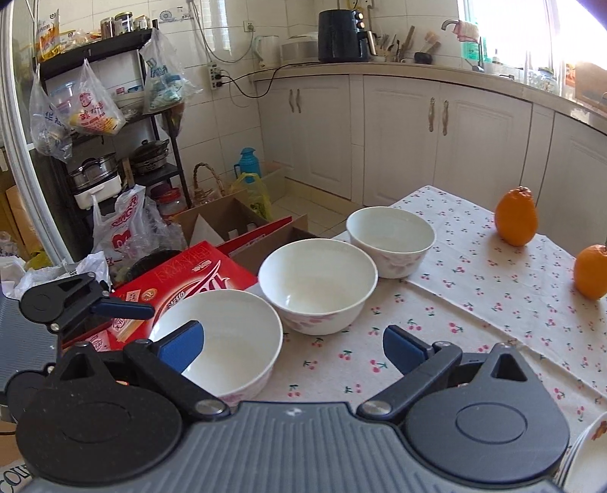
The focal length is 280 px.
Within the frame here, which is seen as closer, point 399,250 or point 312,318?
point 312,318

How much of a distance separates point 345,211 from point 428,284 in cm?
131.6

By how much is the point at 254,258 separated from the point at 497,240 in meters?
0.62

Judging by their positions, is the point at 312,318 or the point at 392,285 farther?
the point at 392,285

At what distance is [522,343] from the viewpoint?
0.22m

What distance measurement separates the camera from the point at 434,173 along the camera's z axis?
105.4 cm

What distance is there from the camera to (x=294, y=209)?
1722mm

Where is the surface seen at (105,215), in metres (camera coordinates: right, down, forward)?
(-0.843, -0.201, 1.054)

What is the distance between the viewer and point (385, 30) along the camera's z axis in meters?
1.19

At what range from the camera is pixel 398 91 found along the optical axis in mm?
983

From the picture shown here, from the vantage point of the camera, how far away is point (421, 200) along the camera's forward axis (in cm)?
49.1

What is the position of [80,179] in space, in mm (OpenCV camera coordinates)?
(-937, -355, 950)

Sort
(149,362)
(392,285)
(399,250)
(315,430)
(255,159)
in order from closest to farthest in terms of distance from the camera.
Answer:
(315,430), (149,362), (392,285), (399,250), (255,159)

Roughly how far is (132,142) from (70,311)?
4.974ft

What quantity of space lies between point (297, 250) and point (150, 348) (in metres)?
0.23

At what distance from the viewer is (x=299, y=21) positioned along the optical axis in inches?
58.58

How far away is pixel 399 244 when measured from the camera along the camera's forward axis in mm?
361
